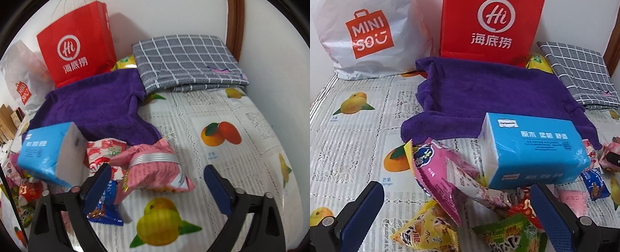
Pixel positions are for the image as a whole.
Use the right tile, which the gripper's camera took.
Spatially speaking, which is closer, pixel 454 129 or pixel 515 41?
pixel 454 129

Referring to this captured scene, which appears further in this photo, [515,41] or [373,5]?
[515,41]

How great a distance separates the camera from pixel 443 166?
17.1cm

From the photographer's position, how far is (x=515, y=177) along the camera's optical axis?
205mm

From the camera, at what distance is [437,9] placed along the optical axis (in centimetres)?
40.0

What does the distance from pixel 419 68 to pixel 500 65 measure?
191 millimetres

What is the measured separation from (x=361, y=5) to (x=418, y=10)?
123mm

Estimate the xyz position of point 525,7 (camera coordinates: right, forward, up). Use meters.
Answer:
(0.140, 0.324, 0.266)

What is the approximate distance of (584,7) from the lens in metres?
0.413

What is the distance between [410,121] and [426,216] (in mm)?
137

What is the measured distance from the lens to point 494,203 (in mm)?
165

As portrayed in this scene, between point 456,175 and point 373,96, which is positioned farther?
point 373,96

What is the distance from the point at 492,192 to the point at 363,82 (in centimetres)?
36.0

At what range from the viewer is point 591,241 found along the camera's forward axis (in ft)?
0.159

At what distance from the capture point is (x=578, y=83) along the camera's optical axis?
1.416 feet

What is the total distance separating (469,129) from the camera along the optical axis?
0.268 metres

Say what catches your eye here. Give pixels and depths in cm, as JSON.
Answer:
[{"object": "yellow snack packet", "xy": [428, 232], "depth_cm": 13.0}]

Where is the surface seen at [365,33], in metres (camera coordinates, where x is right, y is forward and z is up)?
(-0.200, 0.288, 0.190)
